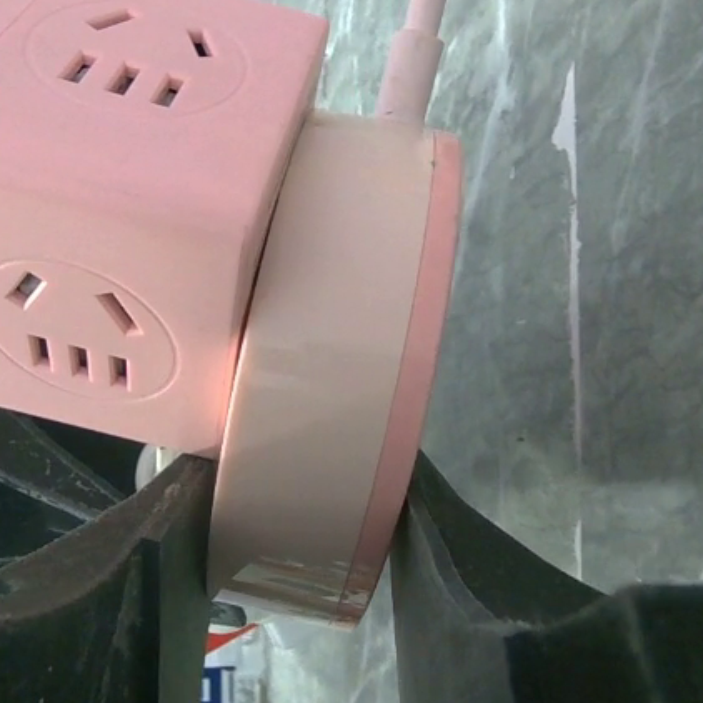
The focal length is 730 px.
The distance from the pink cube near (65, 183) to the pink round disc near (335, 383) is 47 mm.
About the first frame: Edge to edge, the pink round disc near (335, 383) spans 28 mm.
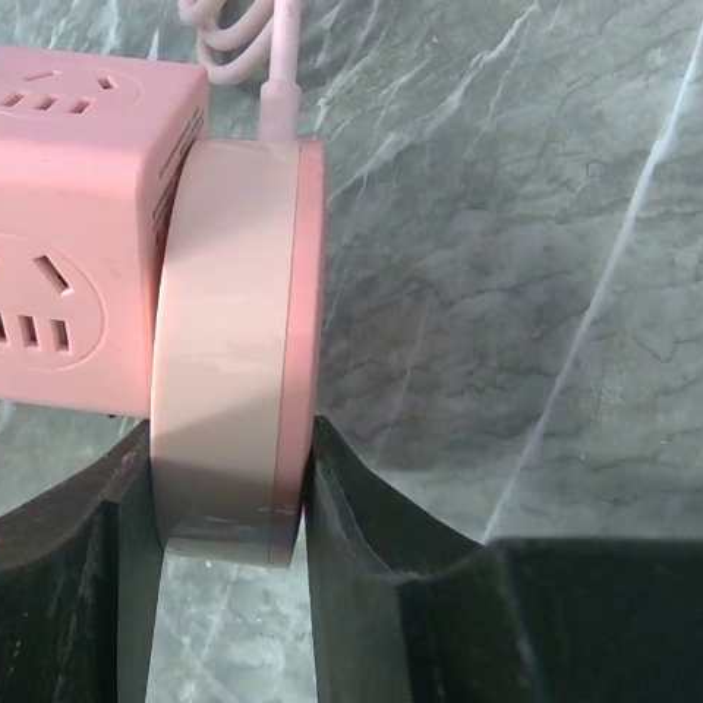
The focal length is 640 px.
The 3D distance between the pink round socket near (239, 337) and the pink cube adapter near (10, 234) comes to 43 mm.
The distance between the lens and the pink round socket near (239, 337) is 111 mm.
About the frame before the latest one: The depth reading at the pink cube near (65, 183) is 97 mm.
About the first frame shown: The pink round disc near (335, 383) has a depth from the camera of 107 mm.
